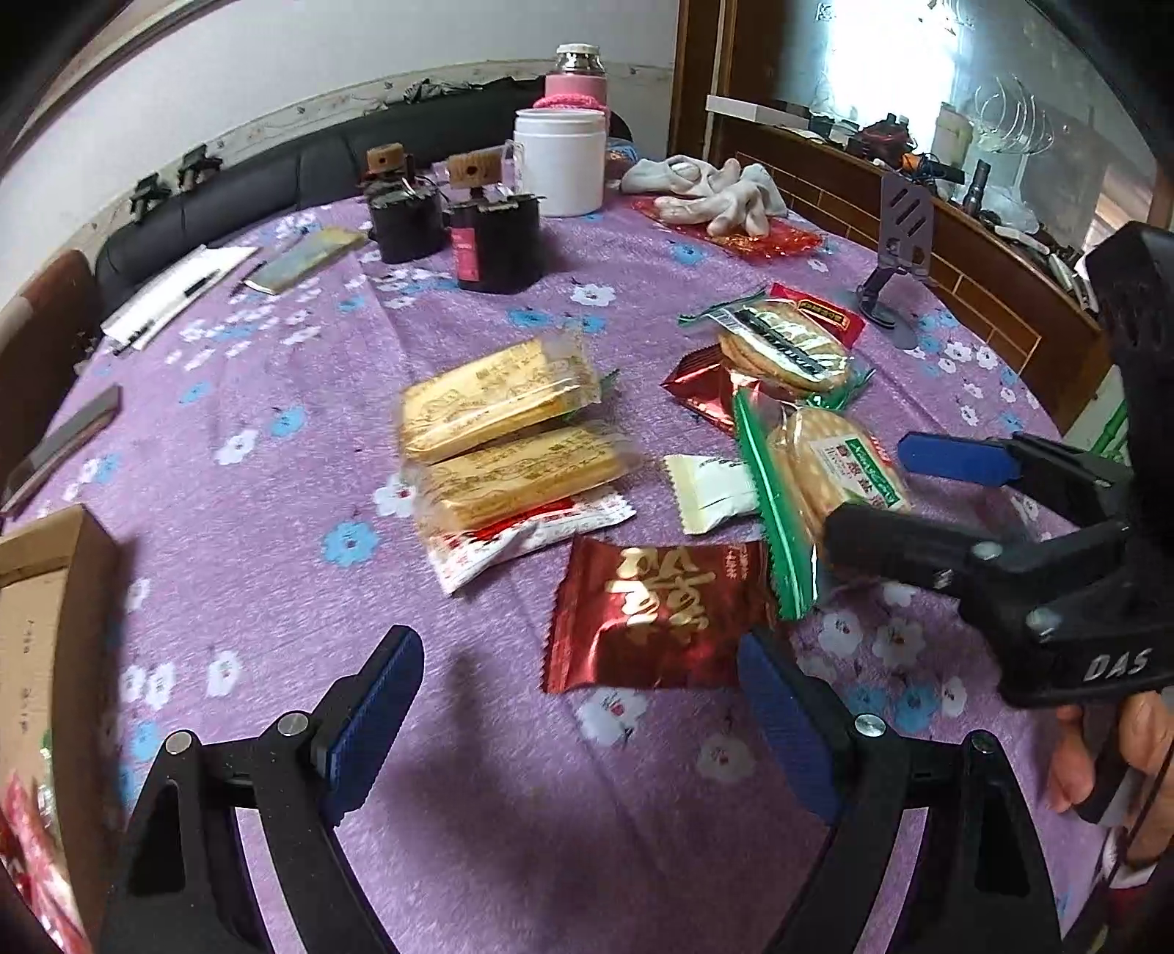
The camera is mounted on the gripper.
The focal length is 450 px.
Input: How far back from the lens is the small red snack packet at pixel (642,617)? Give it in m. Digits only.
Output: 0.125
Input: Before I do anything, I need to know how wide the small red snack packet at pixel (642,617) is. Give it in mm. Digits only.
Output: 43
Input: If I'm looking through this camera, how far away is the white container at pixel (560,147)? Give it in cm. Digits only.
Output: 29.7
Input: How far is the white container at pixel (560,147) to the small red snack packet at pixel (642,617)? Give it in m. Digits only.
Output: 0.383
